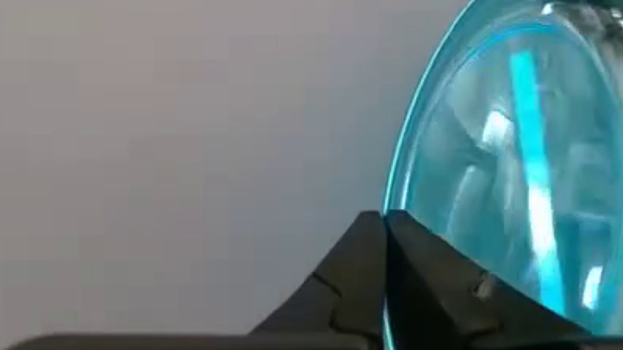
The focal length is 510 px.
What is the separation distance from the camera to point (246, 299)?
154 mm

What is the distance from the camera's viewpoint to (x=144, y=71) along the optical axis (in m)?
0.145

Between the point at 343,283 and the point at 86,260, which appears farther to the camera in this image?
the point at 86,260

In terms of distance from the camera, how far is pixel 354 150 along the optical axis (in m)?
0.164

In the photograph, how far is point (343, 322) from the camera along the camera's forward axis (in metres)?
0.062

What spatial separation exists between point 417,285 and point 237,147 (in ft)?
0.290

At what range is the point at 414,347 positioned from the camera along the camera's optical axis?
0.264 feet

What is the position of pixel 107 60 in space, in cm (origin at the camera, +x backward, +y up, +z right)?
(-14.2, 3.2, -5.7)

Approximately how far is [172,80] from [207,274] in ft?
0.188

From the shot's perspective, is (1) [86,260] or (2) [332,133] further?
(2) [332,133]

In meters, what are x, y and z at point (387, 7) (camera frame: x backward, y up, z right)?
(-0.168, 0.057, 0.026)

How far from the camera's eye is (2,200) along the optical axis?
0.135m

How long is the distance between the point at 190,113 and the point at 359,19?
0.063 m

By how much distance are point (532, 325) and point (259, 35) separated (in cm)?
12.0

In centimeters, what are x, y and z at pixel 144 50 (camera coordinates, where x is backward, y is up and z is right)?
(-14.5, 3.6, -4.8)

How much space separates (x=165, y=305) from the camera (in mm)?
147

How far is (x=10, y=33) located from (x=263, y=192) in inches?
3.20

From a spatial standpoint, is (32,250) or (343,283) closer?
(343,283)

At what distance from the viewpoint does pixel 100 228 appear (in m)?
0.142

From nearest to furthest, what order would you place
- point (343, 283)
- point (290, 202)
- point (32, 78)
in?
point (343, 283), point (32, 78), point (290, 202)

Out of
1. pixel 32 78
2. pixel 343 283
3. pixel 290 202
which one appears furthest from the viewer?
pixel 290 202

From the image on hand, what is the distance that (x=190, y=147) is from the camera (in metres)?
0.149

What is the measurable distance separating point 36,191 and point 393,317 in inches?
3.98
